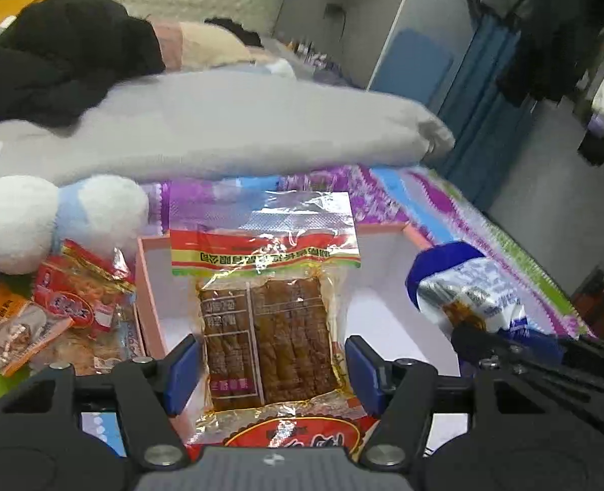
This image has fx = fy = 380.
1. depth of pixel column 538, row 475
4.7 cm
2. Is the separation between pixel column 213, row 69 and the camera under 150 cm? (yes/no)
yes
3. What distance is there between pixel column 538, row 475 and pixel column 315, row 329?
10.9 cm
4. checking depth order, pixel column 574, row 212 or pixel column 421, row 376 nearer the camera?
pixel column 421, row 376
5. Looking at this photo, what's the depth of pixel column 53, row 305?
31.3 cm
